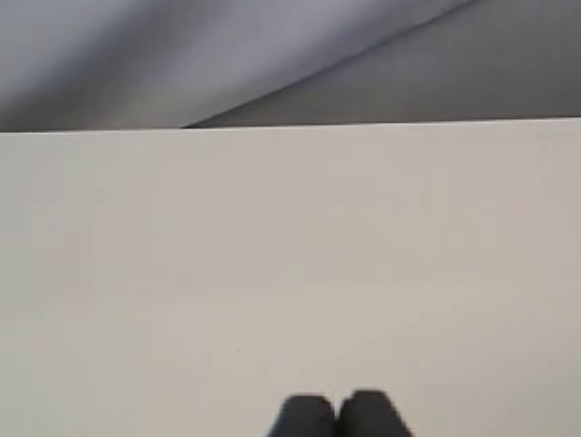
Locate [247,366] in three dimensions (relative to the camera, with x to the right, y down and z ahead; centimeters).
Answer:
(-2.1, 7.2, 44.1)

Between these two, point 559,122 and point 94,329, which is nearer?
point 94,329

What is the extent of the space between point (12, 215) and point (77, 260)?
0.242ft

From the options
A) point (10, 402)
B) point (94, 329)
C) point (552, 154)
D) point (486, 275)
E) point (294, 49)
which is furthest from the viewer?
point (294, 49)

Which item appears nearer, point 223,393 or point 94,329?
point 223,393

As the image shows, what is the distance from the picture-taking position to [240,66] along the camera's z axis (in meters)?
0.946

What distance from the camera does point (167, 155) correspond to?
654 millimetres

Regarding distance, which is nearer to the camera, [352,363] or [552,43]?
[352,363]

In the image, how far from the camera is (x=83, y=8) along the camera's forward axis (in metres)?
0.902

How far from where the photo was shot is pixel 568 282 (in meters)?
0.499

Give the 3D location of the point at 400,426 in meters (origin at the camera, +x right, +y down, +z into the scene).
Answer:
(0.013, 0.024, 0.104)

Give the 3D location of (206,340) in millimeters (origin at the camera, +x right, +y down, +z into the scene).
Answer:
(-42, 61, 460)

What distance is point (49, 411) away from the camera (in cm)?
41.7

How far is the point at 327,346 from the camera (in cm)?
45.4

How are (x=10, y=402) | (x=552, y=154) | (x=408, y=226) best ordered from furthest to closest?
(x=552, y=154) > (x=408, y=226) > (x=10, y=402)

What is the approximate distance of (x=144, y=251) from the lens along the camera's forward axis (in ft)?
1.768

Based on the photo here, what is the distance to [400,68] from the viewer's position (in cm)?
96.3

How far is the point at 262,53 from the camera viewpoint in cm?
94.1

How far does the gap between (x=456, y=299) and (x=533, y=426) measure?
0.102 metres

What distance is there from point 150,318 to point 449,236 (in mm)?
186

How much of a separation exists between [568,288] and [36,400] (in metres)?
0.280

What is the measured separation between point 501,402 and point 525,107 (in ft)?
2.095

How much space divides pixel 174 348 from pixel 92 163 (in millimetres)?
228
